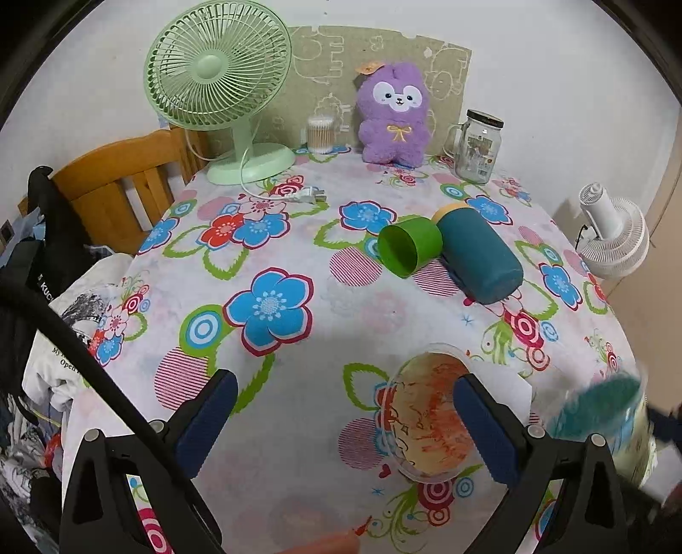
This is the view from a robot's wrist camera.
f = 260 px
Query: From this vantage point, how far off is the floral tablecloth at pixel column 299, row 384?
a. 11 cm
b. 19 cm
Result: b. 19 cm
Query: What's the range from the camera to the teal bottle at pixel column 478, row 256?
a. 15 cm
b. 33 cm
c. 22 cm
Result: c. 22 cm
Query: depth from camera for the spot at pixel column 360, row 188
a. 38 cm
b. 134 cm
c. 21 cm
d. 72 cm
Result: a. 38 cm
Query: Not the pixel distance, the real one: how far is the spot at pixel column 137, row 327 from the floral tablecloth at pixel column 299, row 384?
a. 92 cm
b. 32 cm
c. 19 cm
d. 54 cm
Result: c. 19 cm
Query: Compute the depth of the spot at pixel column 137, row 327 in camera coordinates.
a. 66 cm
b. 37 cm
c. 12 cm
d. 21 cm
Result: d. 21 cm
Query: Tell me the distance between the teal bottle at pixel column 478, row 256 and the spot at pixel column 351, row 499.
a. 16 cm
b. 47 cm
c. 33 cm
d. 23 cm
Result: d. 23 cm
Query: Which of the spot at pixel column 149, row 204 and the spot at pixel column 269, row 432 is the camera farther from?
a. the spot at pixel column 149, row 204
b. the spot at pixel column 269, row 432
Result: a. the spot at pixel column 149, row 204
